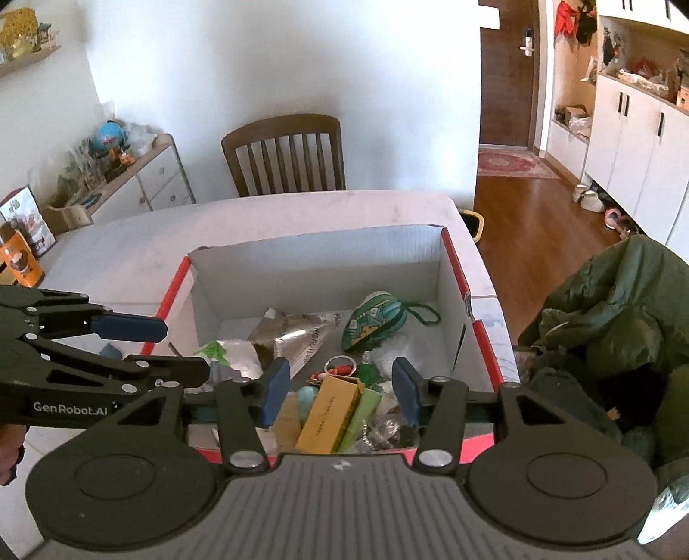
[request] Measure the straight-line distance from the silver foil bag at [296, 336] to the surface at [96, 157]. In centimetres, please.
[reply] 134.9
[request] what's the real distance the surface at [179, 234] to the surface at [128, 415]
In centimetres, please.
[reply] 59.4
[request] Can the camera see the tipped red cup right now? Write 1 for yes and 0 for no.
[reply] 0
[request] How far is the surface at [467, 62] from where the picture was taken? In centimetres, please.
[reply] 90.5
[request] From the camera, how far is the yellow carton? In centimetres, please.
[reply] 24.9
